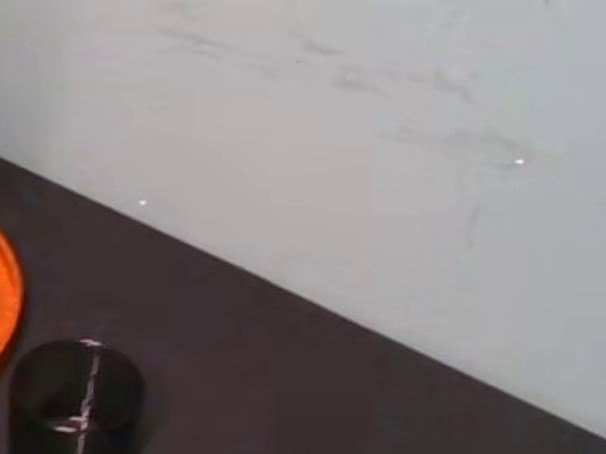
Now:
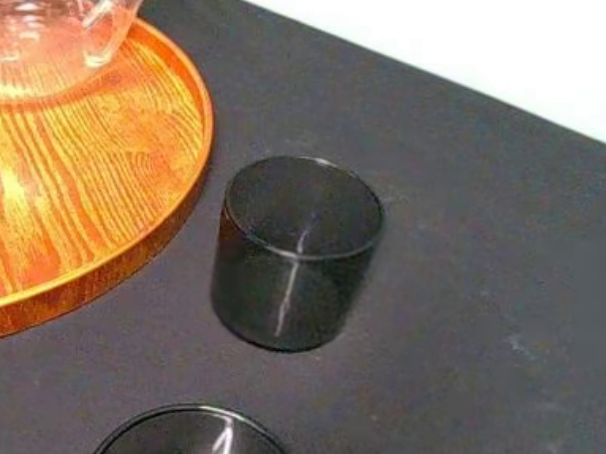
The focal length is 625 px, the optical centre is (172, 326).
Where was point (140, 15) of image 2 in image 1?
out of view
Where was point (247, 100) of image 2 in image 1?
[59, 277]
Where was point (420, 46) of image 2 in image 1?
[207, 234]
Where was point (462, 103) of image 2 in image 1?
[239, 283]
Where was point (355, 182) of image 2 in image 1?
[126, 362]
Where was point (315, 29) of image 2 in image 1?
[124, 215]
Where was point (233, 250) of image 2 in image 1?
[18, 423]
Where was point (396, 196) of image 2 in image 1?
[178, 365]
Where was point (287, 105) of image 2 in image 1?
[93, 282]
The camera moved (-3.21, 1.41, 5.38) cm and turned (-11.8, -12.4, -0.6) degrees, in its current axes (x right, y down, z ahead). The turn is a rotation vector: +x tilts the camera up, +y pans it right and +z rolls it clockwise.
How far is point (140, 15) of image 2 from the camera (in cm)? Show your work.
Match in image 1: out of view, so can't triangulate
Depth ≈ 47.6 cm
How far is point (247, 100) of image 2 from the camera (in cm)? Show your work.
Match in image 1: (59, 277)
Lens distortion: small
Corrected for the turn = (59, 277) rotated by (11.8, 12.4, 0.6) degrees = (195, 144)
Shift in x = 195 - 247 = -52 px
Pixels from centre = 195 - 172 = 23 px
Depth = (focal length × move right - pixels from centre × move ahead) / shift = (625 × (-3.21) - 23 × 5.38) / (-52) = (-2006.25 - 123.74) / (-52) = -2129.99 / (-52) = 41.0 cm
